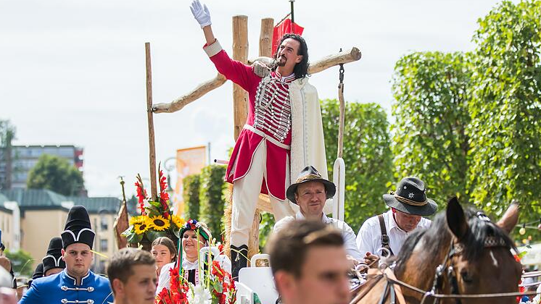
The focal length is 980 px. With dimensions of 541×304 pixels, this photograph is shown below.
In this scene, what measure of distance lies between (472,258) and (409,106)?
2093 cm

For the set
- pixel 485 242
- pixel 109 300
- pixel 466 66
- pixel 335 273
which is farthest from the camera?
pixel 466 66

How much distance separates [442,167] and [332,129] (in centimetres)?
737

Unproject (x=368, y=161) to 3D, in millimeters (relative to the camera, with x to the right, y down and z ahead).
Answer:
(3100, 288, 31000)

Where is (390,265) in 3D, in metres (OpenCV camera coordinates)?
(0.69, 0.66, 5.64)

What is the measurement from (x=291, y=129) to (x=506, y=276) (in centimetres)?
469

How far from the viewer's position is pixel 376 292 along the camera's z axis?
5.60 m

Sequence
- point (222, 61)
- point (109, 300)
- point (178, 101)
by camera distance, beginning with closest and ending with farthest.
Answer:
1. point (109, 300)
2. point (222, 61)
3. point (178, 101)

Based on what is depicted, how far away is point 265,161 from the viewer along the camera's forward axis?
9.20m

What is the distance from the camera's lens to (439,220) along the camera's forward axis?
204 inches

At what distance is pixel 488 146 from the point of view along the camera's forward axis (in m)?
20.2

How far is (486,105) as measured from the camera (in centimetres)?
2055

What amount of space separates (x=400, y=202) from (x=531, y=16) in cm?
1320

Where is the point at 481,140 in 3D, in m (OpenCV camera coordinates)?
(4.42, -0.25, 20.45)

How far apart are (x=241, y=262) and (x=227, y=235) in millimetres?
1165

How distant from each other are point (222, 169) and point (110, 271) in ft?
108

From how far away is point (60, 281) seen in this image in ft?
23.3

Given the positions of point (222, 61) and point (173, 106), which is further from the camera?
point (173, 106)

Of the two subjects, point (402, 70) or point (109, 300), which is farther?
point (402, 70)

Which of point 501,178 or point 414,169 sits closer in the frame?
point 501,178

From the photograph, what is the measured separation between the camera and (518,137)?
19500 millimetres

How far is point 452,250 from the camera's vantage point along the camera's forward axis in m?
5.00

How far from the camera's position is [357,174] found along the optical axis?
3042cm
